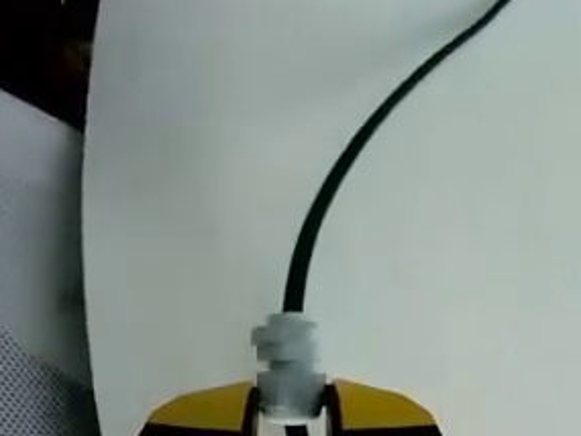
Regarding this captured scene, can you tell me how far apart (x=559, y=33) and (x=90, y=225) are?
0.320 metres

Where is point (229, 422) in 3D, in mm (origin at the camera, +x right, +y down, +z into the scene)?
(-13, 46, 87)

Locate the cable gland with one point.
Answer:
(294,363)

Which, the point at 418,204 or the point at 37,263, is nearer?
the point at 418,204

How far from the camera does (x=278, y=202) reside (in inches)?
8.30

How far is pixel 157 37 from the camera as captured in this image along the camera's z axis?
0.279m

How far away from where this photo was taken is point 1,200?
0.222 m

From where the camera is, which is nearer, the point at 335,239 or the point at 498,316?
the point at 498,316

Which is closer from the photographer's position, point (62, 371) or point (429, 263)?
point (429, 263)

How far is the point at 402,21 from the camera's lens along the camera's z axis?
251mm

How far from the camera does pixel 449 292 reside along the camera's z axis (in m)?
0.180

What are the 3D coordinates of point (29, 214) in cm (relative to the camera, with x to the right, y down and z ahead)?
(-16.2, 0.1, 23.4)

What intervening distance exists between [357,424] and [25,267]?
0.217 meters

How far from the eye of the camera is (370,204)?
8.01 inches

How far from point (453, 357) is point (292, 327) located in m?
0.092

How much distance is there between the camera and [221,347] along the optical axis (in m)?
0.186

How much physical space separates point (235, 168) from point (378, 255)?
8.6 centimetres

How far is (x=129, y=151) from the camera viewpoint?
23.9cm
